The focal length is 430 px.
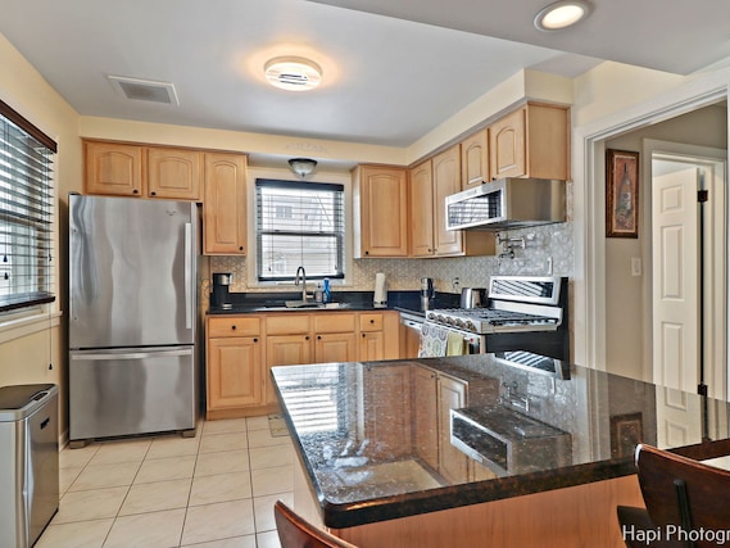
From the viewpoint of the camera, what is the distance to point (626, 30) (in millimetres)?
1654

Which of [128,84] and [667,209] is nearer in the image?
[128,84]

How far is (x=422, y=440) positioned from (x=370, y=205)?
3525mm

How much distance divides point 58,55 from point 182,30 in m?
0.87

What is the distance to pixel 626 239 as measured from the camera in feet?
9.08

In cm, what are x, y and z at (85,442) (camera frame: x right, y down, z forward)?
(-199, 120, 306)

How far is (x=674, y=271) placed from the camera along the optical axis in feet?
11.3

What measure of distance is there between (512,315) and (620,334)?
673 mm

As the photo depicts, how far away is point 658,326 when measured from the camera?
3.55 metres

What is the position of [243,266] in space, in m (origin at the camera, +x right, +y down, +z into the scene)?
(-1.19, -0.07, 4.19)

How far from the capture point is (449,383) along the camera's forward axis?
1.27 meters

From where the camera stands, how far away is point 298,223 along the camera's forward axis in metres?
4.42

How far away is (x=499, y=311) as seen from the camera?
10.7 feet

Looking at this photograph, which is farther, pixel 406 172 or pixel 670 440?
pixel 406 172

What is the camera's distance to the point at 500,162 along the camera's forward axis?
2954mm

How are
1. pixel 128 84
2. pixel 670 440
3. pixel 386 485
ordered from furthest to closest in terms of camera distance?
1. pixel 128 84
2. pixel 670 440
3. pixel 386 485

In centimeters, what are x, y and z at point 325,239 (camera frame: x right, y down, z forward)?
(-42, -36, 451)

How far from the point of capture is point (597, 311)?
2667mm

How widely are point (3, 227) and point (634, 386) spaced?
9.80 feet

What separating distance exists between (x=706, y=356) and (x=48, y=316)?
4.71 m

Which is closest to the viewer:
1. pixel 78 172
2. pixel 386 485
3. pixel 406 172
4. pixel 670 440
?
pixel 386 485

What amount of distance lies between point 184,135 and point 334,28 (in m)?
1.99

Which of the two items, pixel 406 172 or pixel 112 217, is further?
pixel 406 172
